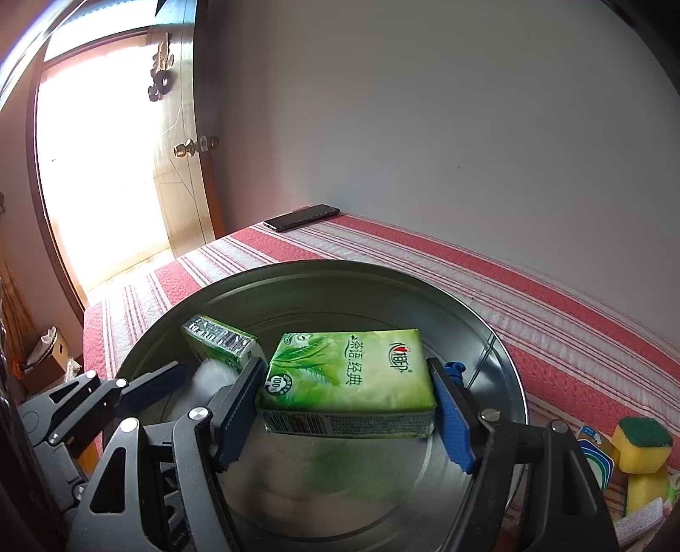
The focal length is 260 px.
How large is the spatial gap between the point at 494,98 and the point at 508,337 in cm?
34.2

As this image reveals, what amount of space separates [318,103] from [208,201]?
49.6 cm

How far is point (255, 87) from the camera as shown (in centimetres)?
54.3

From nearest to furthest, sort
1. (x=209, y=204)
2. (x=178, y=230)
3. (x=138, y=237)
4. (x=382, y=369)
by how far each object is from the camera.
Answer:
(x=382, y=369), (x=209, y=204), (x=178, y=230), (x=138, y=237)

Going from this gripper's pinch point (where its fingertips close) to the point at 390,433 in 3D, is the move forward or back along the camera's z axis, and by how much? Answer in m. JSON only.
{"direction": "back", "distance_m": 0.043}

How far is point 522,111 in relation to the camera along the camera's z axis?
24.1cm

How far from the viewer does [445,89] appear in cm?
30.0

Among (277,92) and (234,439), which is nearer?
(234,439)

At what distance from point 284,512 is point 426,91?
0.538 meters

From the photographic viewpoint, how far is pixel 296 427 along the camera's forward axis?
9.1 centimetres

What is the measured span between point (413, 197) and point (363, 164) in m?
0.125

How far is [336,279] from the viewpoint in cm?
23.7

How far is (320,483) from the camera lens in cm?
13.0

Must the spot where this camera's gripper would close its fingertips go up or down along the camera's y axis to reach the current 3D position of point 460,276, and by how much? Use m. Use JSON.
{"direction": "up", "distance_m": 0.058}

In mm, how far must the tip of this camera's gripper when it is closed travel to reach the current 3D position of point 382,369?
35

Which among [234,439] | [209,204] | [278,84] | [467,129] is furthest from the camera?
[209,204]

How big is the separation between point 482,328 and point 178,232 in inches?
51.83

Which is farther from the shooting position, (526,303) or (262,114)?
(262,114)

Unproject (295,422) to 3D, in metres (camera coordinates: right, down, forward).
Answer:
(-0.018, 0.049, 0.089)

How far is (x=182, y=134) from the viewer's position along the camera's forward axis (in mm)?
663

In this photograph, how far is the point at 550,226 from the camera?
29.7 cm

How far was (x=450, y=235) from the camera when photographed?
1.417 ft

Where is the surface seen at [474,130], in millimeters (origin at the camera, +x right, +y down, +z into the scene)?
(205, -251, 310)

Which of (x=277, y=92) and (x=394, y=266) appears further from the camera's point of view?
(x=277, y=92)

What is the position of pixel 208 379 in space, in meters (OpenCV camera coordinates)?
(-0.104, 0.068, 0.174)

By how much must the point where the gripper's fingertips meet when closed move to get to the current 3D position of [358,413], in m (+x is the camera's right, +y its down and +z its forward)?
(0.004, 0.006, -0.046)

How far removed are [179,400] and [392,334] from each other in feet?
0.581
